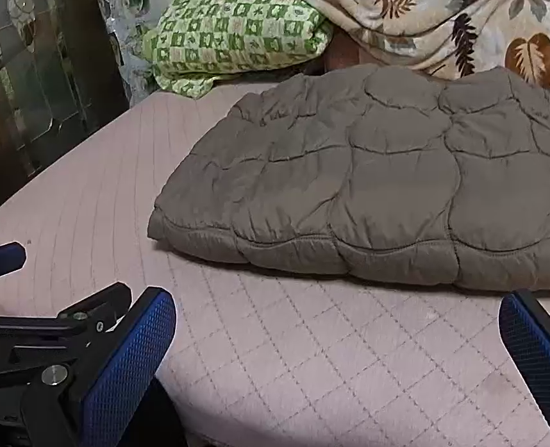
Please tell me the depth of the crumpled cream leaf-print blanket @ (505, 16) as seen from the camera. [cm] 62.1 cm, roughly.
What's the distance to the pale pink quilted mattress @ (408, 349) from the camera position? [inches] It's about 11.5 in away.
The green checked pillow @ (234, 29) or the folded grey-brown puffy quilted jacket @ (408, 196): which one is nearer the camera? That would be the folded grey-brown puffy quilted jacket.
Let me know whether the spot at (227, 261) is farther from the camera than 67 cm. No
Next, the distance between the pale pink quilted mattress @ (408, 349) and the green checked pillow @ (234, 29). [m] They're about 0.778 m apart.
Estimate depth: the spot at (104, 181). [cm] Roughly 66.3 cm.
